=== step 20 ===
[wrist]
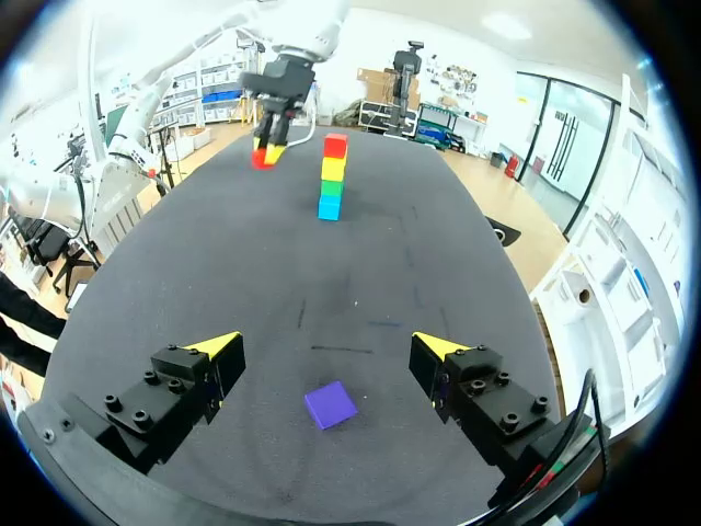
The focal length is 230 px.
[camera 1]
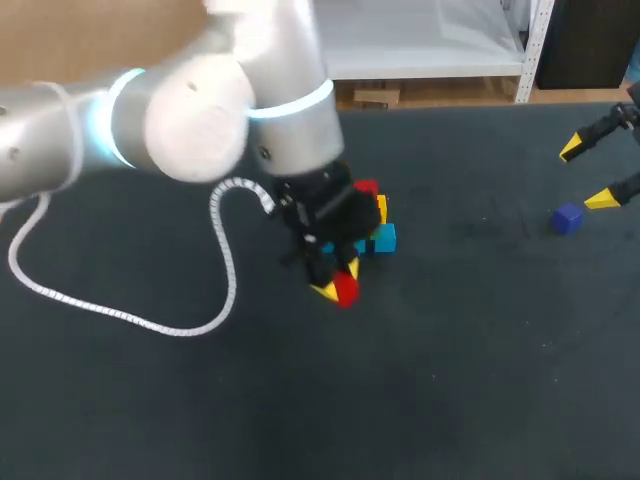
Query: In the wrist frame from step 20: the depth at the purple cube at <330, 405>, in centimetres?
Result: 14.3 cm
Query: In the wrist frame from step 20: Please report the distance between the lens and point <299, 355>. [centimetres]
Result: 19.8 cm
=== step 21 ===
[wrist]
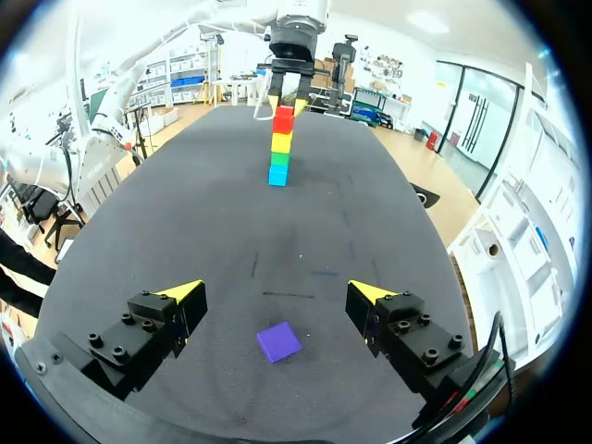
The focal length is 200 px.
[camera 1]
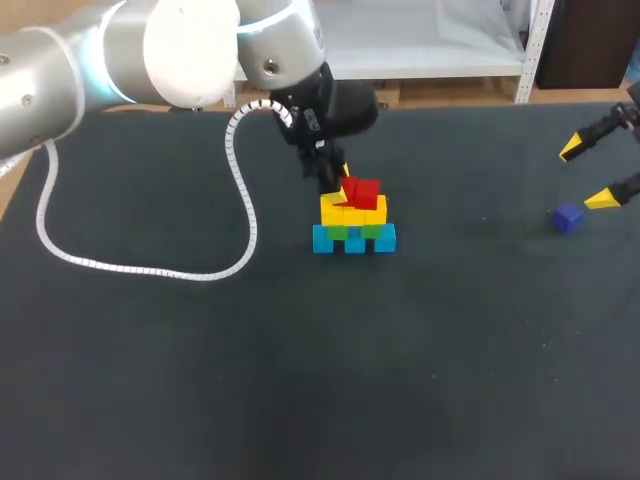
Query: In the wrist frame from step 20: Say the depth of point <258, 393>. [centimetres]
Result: 16.6 cm
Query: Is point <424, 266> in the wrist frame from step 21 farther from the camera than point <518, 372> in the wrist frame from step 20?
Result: yes
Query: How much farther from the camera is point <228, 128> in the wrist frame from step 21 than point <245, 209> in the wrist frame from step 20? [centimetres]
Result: 19.9 cm
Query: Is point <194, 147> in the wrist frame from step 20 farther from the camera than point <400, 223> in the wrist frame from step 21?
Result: yes
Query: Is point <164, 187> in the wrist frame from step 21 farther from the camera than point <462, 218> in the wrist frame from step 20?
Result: no
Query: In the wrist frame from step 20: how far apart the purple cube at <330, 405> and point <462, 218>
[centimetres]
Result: 41.2 cm
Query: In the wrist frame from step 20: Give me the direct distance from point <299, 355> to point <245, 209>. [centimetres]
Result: 25.4 cm
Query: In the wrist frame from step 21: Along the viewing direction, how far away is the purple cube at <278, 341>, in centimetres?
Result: 14.3 cm
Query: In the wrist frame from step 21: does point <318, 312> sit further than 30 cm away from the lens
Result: no
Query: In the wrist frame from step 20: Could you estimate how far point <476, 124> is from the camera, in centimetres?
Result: 356.7 cm
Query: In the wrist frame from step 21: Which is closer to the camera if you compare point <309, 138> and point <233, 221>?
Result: point <233, 221>
